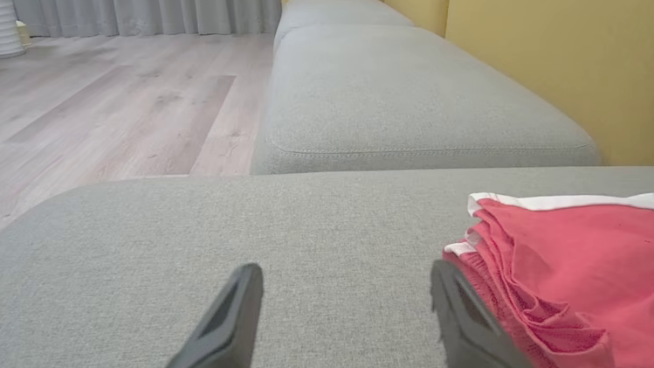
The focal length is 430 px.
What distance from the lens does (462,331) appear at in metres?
0.078

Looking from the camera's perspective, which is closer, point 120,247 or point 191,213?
point 120,247

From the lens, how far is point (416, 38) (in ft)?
4.303

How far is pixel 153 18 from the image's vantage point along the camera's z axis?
3.636 m

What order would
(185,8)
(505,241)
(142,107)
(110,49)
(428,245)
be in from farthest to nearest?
1. (185,8)
2. (110,49)
3. (142,107)
4. (428,245)
5. (505,241)

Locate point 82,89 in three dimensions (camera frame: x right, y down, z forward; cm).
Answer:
(-121.5, -46.4, 221.6)

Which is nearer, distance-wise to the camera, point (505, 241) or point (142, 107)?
point (505, 241)

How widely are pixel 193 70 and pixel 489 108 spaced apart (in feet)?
7.150

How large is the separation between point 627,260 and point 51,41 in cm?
412.4

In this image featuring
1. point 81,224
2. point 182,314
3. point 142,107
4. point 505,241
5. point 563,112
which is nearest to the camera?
point 505,241

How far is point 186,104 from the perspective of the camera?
1.980 metres

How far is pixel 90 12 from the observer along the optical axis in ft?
11.740

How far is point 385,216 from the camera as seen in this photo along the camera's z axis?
0.380 meters

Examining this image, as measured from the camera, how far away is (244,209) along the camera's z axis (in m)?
0.403

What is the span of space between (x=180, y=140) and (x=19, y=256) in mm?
1286

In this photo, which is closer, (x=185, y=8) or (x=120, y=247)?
(x=120, y=247)

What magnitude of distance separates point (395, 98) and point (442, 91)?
0.320ft

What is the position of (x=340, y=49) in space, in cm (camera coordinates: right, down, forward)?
(3.4, -33.6, 112.2)

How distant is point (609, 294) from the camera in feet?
0.707

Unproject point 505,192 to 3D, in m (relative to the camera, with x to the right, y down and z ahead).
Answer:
(0.177, 0.009, 0.419)

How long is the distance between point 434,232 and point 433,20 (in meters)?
1.545

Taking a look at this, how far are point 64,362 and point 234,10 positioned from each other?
3.765 m

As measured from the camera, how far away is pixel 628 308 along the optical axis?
0.207m
